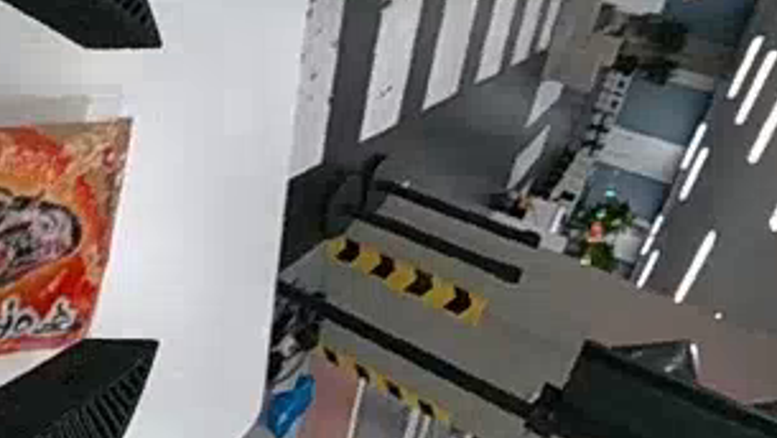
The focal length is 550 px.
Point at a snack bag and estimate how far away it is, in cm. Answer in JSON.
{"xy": [8, 189], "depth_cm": 30.0}
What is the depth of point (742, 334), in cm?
254.2
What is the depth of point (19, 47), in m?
0.317
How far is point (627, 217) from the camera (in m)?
10.368
